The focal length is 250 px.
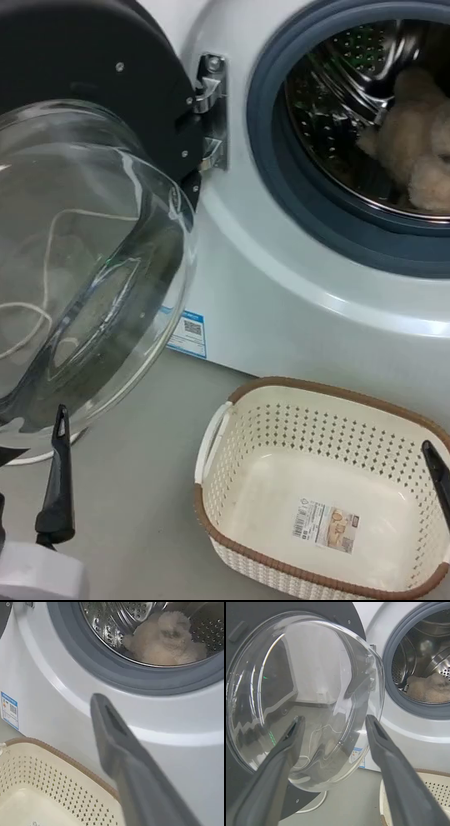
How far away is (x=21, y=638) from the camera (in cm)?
50.7

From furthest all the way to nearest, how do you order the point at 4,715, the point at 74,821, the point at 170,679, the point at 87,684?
1. the point at 4,715
2. the point at 74,821
3. the point at 87,684
4. the point at 170,679

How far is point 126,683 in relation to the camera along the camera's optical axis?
0.46m

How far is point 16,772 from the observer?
1.889ft

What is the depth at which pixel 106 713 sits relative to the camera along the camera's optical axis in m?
0.10

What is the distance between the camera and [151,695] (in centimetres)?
45.0

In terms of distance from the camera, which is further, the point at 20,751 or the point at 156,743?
the point at 20,751

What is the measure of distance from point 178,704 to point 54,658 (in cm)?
24.8

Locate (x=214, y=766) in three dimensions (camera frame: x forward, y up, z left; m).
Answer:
(0.438, -0.076, -0.145)

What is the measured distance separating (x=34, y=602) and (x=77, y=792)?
408 millimetres

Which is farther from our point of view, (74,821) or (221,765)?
(74,821)

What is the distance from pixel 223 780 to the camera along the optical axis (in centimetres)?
44.2

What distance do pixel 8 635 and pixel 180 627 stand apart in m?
0.36

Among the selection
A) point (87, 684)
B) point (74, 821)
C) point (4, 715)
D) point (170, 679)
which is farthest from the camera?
point (4, 715)

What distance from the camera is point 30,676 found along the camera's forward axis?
1.794ft

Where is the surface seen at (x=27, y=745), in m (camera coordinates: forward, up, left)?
(0.542, -0.074, 0.184)

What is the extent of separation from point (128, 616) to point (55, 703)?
0.39 metres

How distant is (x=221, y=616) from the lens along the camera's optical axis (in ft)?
2.29

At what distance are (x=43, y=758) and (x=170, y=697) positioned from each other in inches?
11.53

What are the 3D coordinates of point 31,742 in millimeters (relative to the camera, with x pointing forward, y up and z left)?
(539, -64, 173)

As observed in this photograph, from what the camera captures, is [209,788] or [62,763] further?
[62,763]

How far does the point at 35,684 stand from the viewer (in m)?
0.56

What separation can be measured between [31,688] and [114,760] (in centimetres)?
52.1
